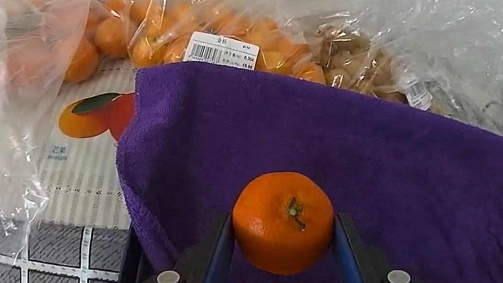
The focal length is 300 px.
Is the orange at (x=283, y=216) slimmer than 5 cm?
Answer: Yep
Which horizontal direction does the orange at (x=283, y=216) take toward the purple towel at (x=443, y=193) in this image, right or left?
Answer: Right
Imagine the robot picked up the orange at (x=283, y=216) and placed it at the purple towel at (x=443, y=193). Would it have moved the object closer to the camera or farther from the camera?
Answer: Farther
